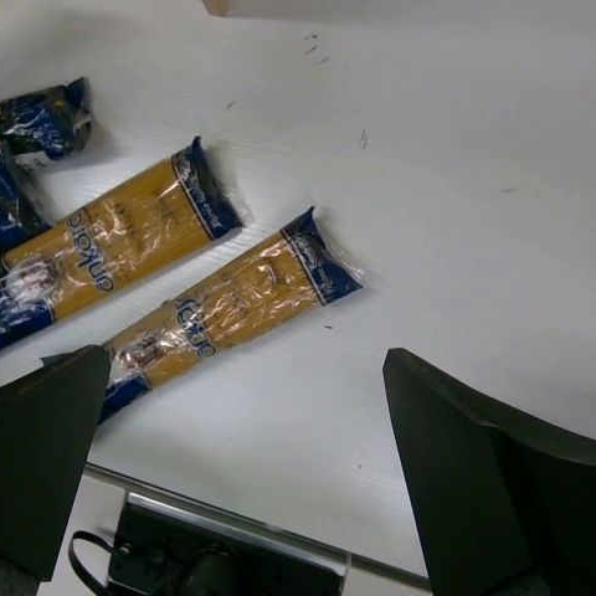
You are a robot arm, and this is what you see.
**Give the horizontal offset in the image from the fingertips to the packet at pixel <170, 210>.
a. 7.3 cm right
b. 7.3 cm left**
b

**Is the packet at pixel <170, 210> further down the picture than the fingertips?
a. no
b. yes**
a

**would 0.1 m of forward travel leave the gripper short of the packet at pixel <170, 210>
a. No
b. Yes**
b

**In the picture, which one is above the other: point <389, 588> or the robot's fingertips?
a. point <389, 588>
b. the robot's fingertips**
b

